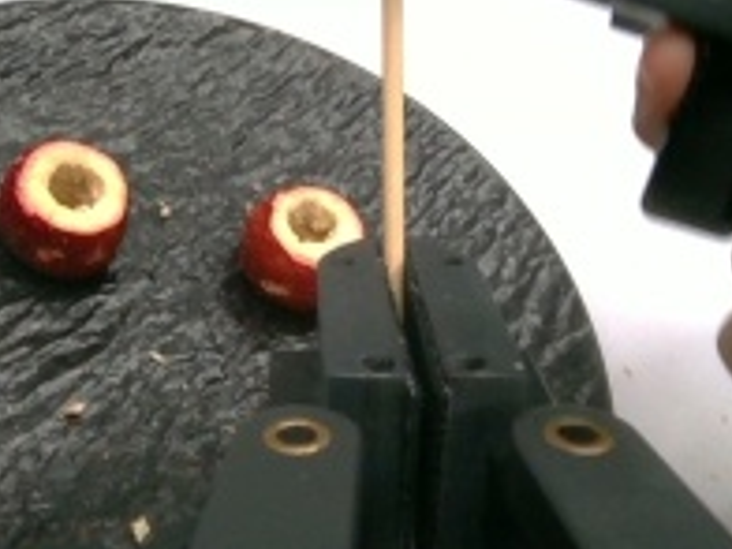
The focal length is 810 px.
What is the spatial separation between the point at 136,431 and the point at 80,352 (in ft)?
0.07

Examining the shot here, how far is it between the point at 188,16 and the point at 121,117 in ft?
0.14

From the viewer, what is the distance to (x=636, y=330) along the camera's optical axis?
0.856 feet

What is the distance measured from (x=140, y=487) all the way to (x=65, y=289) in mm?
51

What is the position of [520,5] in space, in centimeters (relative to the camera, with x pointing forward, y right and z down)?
(36.5, 6.8, -12.0)

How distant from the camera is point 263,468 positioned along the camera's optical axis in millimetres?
67

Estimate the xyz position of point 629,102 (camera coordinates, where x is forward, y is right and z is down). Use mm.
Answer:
(345, 109, -72)

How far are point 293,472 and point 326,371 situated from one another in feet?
0.04

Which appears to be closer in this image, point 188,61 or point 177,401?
point 177,401

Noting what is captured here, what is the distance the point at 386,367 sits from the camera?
0.263ft

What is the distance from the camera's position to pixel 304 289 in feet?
0.64

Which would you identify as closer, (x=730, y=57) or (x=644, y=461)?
(x=644, y=461)

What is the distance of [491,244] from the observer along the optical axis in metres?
0.23

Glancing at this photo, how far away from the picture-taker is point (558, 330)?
21.7 cm

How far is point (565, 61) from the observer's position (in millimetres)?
348

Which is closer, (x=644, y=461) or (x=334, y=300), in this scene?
(x=644, y=461)

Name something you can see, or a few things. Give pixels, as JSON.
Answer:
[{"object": "skewer", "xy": [394, 95]}]

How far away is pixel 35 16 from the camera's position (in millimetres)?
215
